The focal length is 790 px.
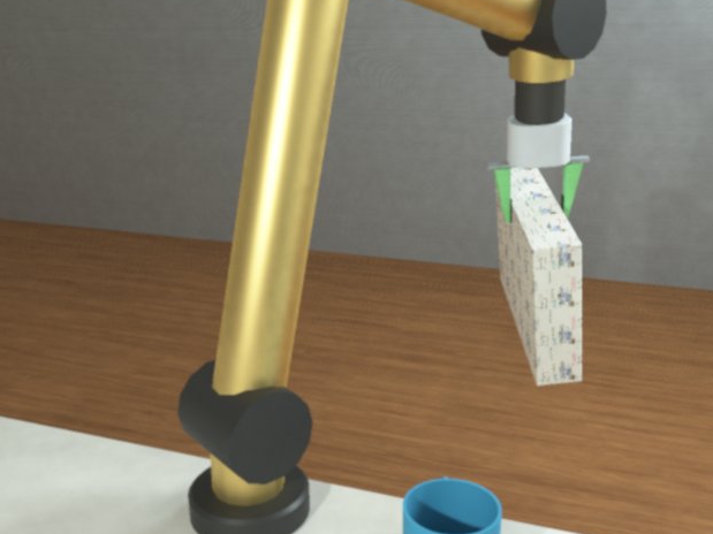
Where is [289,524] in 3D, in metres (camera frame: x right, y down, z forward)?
(-0.069, 0.264, 0.810)

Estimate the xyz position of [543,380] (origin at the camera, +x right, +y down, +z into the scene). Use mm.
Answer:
(233, 142, 991)

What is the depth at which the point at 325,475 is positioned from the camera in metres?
2.11

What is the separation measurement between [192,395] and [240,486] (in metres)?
0.10

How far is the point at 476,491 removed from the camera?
0.75 m

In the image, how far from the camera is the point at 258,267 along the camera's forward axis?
0.76m

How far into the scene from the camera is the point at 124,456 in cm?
97.0

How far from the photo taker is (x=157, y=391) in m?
2.59

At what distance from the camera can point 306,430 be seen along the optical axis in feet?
2.65

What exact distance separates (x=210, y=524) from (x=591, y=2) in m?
0.70

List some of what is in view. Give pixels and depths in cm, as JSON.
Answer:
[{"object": "box", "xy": [543, 277], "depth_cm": 92.6}]

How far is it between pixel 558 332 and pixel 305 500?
14.32 inches

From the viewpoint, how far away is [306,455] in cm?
220.8

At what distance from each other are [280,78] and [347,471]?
157.7 centimetres

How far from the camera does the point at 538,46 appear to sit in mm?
904
